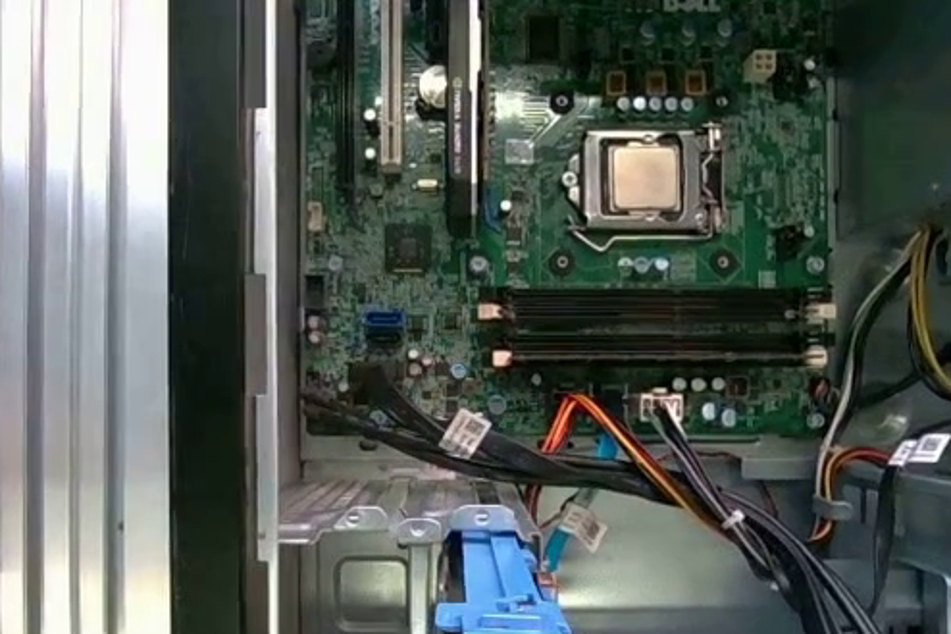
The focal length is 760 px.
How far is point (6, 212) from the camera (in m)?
0.370
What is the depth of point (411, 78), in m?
0.346
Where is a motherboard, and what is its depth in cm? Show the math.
Location: (565, 120)
Edges: (307, 181), (826, 181)
Span in the image = 826 − 307 = 519 px
True span ≈ 24.1 cm
Distance = focal length × true span / span in the image = 760 × 24.1 / 519 = 35.3 cm
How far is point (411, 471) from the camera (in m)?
0.358
